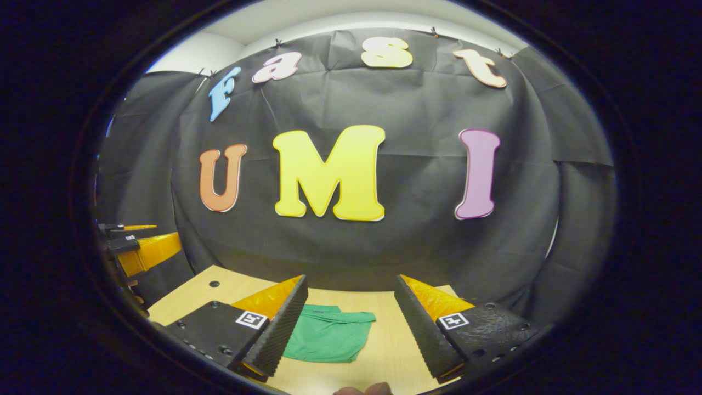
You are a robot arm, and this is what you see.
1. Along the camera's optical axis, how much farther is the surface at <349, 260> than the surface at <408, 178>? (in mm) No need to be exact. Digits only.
73
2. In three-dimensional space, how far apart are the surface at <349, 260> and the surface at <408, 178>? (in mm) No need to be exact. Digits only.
333
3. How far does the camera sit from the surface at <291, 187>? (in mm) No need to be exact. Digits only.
506
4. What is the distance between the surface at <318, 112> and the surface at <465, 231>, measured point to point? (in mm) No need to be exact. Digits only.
627
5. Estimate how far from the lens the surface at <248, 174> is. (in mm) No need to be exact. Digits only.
521
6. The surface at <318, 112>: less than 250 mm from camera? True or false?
false
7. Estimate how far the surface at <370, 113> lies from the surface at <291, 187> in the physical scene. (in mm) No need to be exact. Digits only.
348
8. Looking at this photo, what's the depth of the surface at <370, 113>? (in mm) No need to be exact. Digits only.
461
